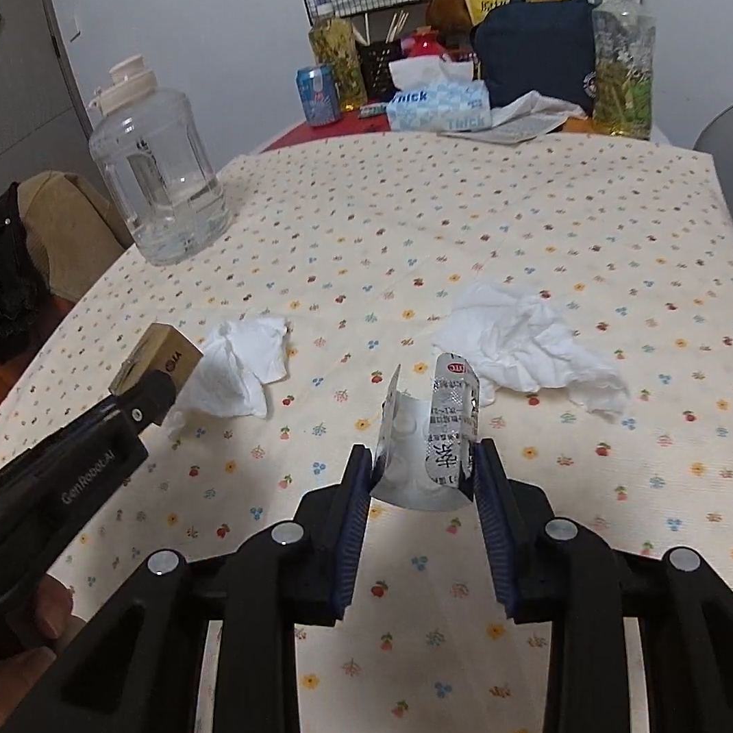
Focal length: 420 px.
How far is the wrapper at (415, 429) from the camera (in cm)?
13.4
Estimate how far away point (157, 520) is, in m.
0.19
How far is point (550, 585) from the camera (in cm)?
6.6
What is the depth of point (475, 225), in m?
0.34
